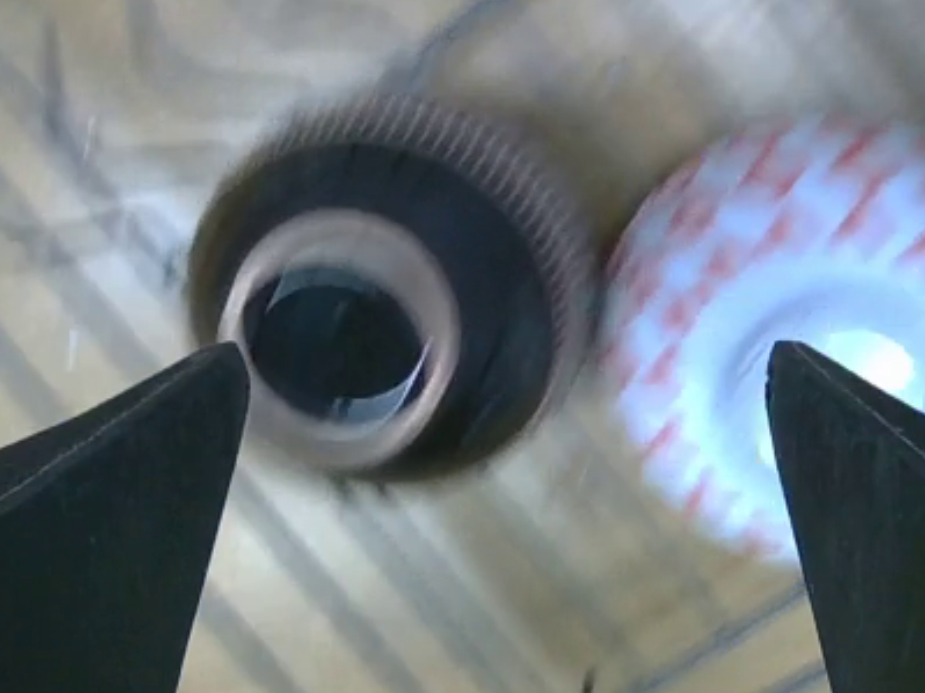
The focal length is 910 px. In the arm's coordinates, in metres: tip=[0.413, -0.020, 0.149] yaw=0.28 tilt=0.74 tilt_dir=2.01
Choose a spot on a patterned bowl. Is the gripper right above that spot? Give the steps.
Patterned bowl: pixel (824, 323)
Where the gripper would land: (551, 291)
Error right in the picture: about 0.061 m
Error up in the picture: about -0.006 m
Picture right, in the arm's axes = (cos(yaw), sin(yaw)) = (cos(0.28), sin(0.28)) = (0.961, 0.276)
Picture up, in the arm's axes = (-sin(yaw), cos(yaw)) = (-0.276, 0.961)
Move = error right * picture right + error up * picture up = 0.061 * (0.961, 0.276) + (-0.006) * (-0.276, 0.961) = (0.060, 0.011) m
Target = tip + move = (0.413, -0.020) + (0.060, 0.011) = (0.473, -0.009) m
Length of the move = sqrt(0.060^2 + 0.011^2) = 0.061 m
Lined up (within 0.02 m)? 0.061 >= 0.02, so no
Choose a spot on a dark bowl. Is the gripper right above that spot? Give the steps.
Dark bowl: pixel (399, 288)
Where the gripper would land: (551, 291)
Error right in the picture: about -0.033 m
Error up in the picture: about 0.002 m
Picture right, in the arm's axes = (cos(yaw), sin(yaw)) = (cos(0.28), sin(0.28)) = (0.961, 0.276)
Picture up, in the arm's axes = (-sin(yaw), cos(yaw)) = (-0.276, 0.961)
Move = error right * picture right + error up * picture up = -0.033 * (0.961, 0.276) + 0.002 * (-0.276, 0.961) = (-0.032, -0.007) m
Target = tip + move = (0.413, -0.020) + (-0.032, -0.007) = (0.381, -0.027) m
Length of the move = sqrt((-0.032)^2 + (-0.007)^2) = 0.033 m
Lined up (within 0.02 m)? 0.033 >= 0.02, so no
